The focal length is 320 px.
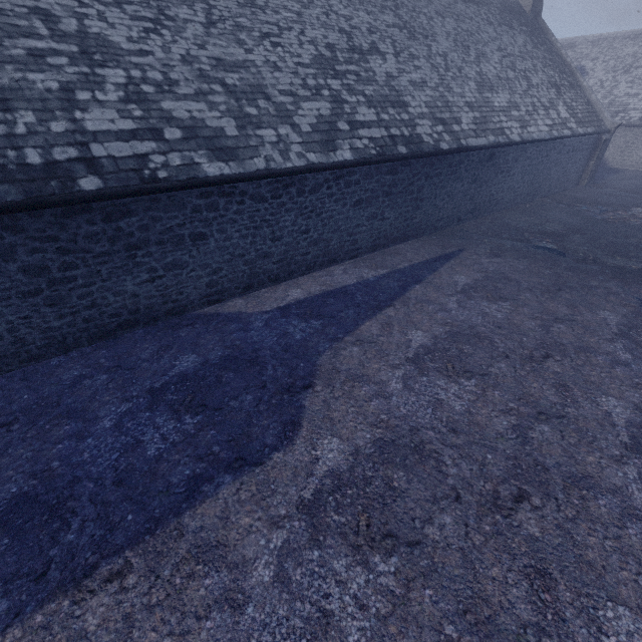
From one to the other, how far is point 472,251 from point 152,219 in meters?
9.55

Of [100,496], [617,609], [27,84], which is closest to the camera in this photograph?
[617,609]

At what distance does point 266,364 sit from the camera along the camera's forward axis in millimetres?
6105

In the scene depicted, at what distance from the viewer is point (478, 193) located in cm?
1313

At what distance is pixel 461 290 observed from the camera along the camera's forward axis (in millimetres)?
8523

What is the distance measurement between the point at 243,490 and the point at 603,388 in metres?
6.15

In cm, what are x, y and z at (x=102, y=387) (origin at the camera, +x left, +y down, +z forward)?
(382, 117, 562)

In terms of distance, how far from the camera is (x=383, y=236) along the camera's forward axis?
10695 mm

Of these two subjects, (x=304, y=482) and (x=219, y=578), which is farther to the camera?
(x=304, y=482)

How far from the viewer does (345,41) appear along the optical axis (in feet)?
33.0

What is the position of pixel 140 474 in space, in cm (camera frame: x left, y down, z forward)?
(240, 206, 429)

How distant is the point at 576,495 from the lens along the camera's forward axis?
4.05 metres

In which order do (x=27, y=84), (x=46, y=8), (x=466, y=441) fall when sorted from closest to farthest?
(x=466, y=441), (x=27, y=84), (x=46, y=8)

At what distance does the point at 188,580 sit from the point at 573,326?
8.35 metres

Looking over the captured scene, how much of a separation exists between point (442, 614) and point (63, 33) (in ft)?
35.3

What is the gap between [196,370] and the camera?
5.97 metres

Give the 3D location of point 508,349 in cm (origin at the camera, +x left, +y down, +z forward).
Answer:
(-377, 58, 646)

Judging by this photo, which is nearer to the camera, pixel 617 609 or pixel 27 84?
pixel 617 609

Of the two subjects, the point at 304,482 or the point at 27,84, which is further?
the point at 27,84

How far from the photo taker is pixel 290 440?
4.71 metres

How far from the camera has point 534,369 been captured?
5969 mm

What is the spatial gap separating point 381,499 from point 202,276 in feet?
19.3

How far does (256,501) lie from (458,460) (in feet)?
9.08
